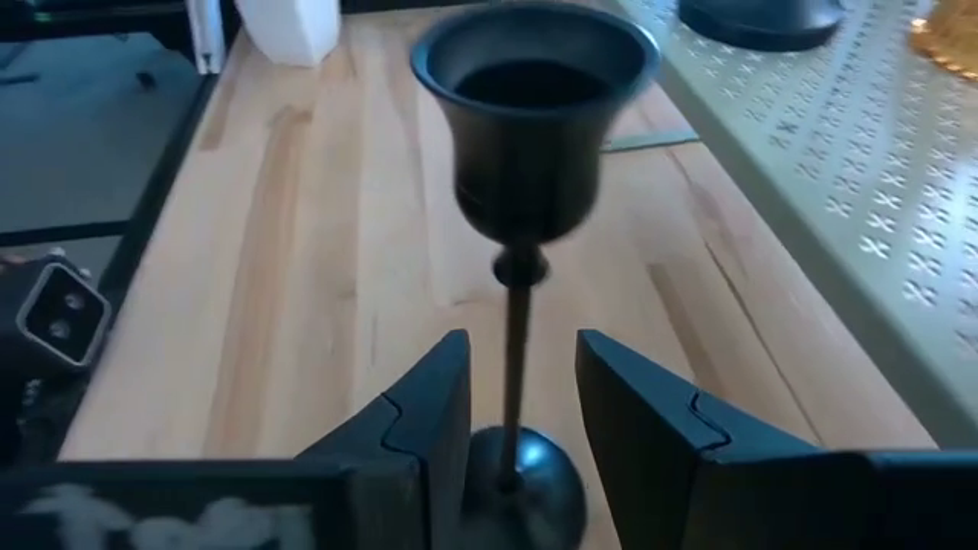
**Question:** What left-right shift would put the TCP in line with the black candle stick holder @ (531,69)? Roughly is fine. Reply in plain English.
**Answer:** The side-to-side move that centers the gripper on the black candle stick holder @ (531,69) is 3 mm to the left.

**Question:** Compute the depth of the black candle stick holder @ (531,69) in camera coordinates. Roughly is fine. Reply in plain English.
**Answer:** The black candle stick holder @ (531,69) lies at roughly 87 mm from the camera.

